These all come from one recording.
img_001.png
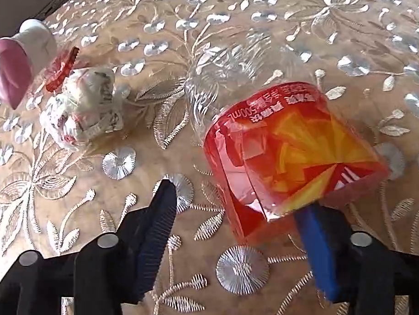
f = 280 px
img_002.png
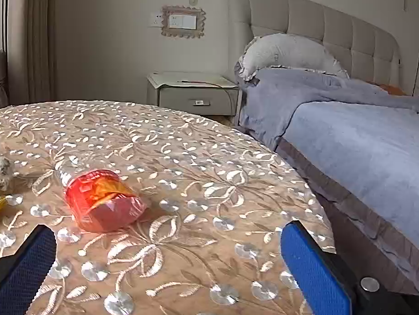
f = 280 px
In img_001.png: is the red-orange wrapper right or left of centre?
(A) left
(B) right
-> (B) right
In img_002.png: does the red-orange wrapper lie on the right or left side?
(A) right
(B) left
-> (B) left
